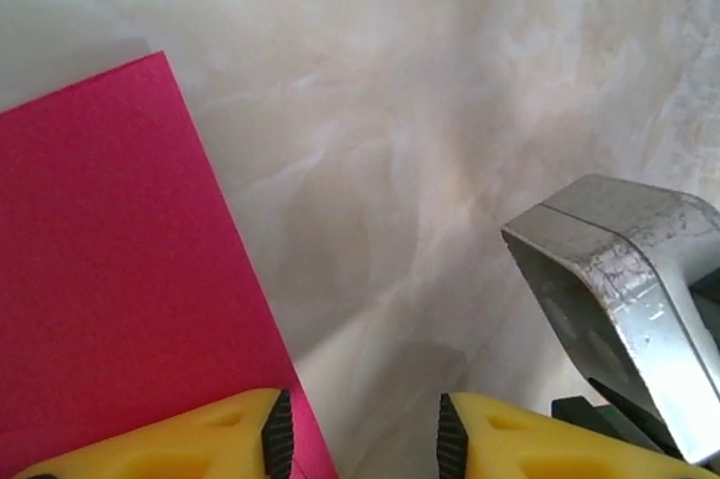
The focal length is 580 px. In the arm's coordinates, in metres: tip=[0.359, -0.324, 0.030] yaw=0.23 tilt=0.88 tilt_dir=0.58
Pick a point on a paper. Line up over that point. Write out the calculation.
Paper: at (84, 304)
Going straight down, the gripper lands at: (304, 388)
Error right in the image ≈ -0.037 m
Error up in the image ≈ 0.026 m
Image right, in the arm's axes = (cos(yaw), sin(yaw)) = (cos(0.23), sin(0.23)) = (0.974, 0.228)
Image up, in the arm's axes = (-sin(yaw), cos(yaw)) = (-0.228, 0.974)
Move = error right · image right + error up · image up = -0.037 · (0.974, 0.228) + 0.026 · (-0.228, 0.974) = (-0.042, 0.017) m
Goal = tip + move = (0.359, -0.324) + (-0.042, 0.017) = (0.317, -0.307) m
Distance to move = √((-0.042)² + 0.017²) = 0.045 m
Lined up before moving (within 0.02 m)? 0.045 ≥ 0.02, so no
